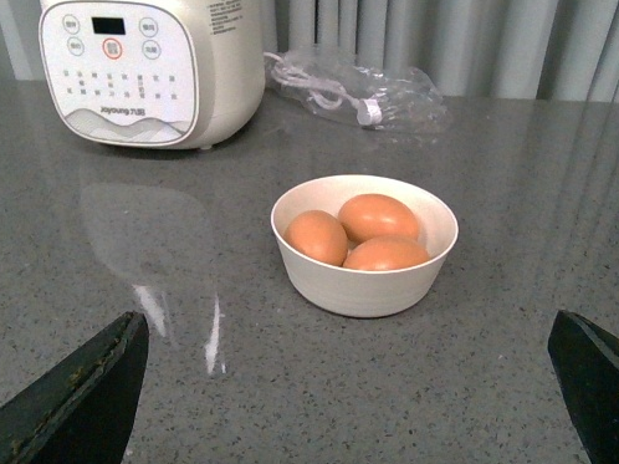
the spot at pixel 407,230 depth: 33.2 cm.
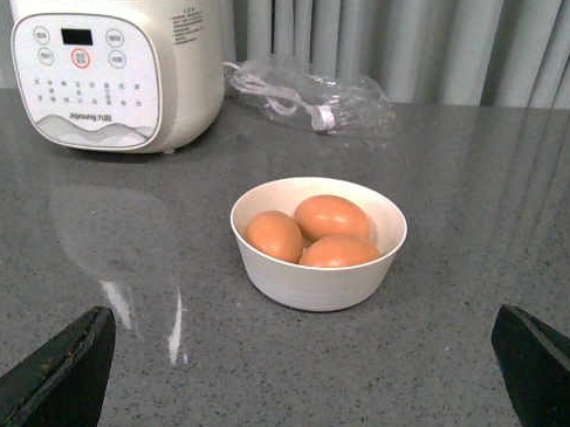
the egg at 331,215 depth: 33.4 cm.
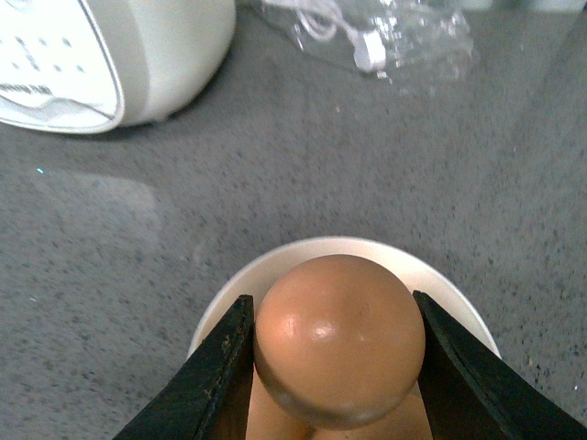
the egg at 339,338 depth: 7.9 cm.
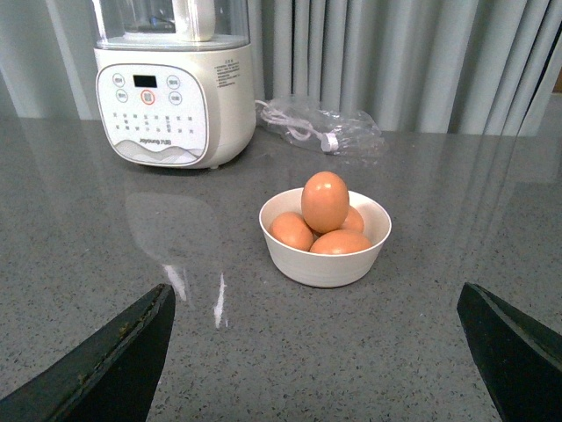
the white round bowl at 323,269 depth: 28.2 cm.
